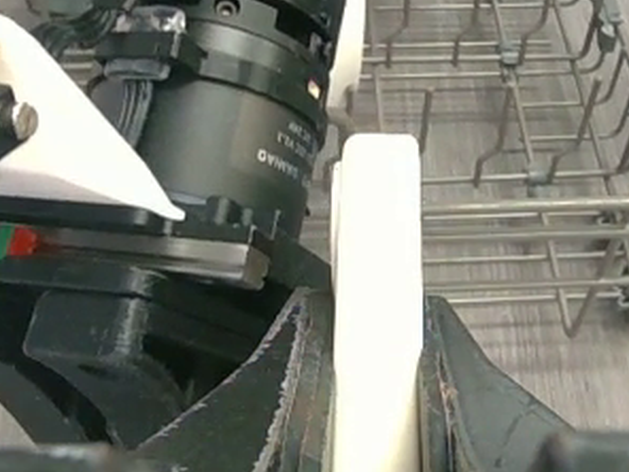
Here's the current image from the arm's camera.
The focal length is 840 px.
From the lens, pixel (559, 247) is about 49.1 centimeters away.
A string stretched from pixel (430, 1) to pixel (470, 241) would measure 21.3 centimeters.
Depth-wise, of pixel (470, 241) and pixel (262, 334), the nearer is pixel (262, 334).
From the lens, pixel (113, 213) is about 15.4 centimeters away.
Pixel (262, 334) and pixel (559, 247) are 34.6 centimeters apart.
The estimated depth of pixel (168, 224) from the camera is 15.6 centimeters.
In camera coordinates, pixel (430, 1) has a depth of 61.2 centimeters.
